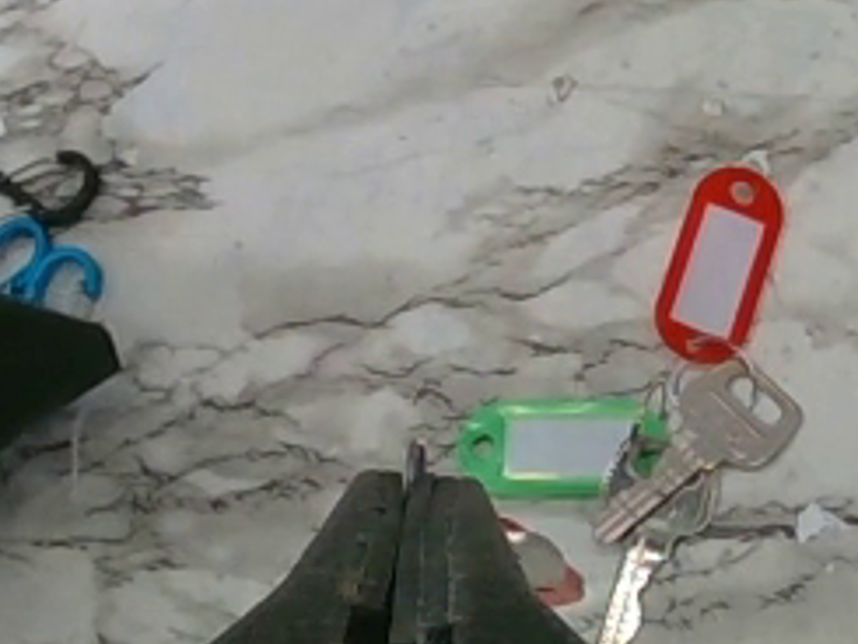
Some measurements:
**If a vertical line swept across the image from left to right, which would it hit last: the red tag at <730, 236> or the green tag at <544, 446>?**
The red tag.

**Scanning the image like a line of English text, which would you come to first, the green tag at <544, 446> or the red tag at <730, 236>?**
The green tag.

